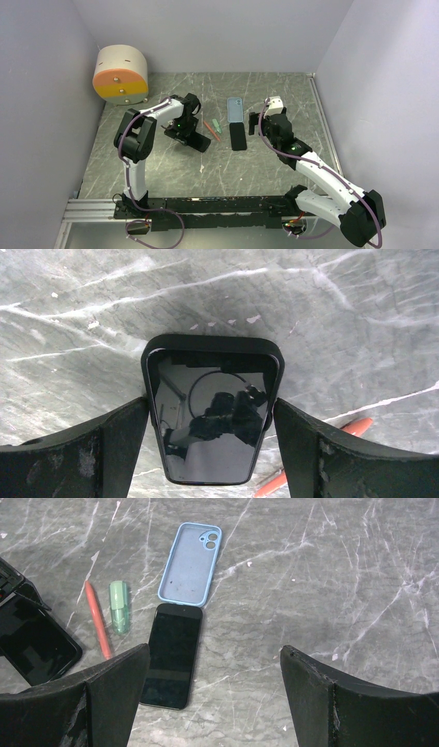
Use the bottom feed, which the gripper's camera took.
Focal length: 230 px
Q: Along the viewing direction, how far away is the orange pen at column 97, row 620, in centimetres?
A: About 33.3 centimetres.
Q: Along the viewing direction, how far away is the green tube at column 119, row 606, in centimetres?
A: About 33.7 centimetres.
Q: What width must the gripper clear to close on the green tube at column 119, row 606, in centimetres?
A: 2.6 centimetres wide.
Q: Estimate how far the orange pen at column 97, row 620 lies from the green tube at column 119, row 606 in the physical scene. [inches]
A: Best guess: 1.5 inches.
